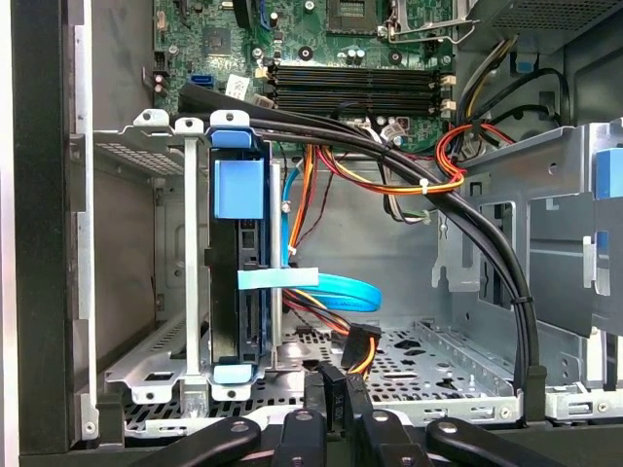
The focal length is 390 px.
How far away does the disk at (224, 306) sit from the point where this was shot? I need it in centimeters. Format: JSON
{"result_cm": 17.7}
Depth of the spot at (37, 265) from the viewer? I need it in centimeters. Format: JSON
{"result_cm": 15.0}
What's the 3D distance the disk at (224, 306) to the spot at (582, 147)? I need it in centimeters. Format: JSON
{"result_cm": 18.9}
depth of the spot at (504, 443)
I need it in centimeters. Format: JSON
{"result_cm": 10.0}
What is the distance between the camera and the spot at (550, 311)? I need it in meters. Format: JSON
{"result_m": 0.209}
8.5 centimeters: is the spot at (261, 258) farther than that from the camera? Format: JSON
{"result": true}
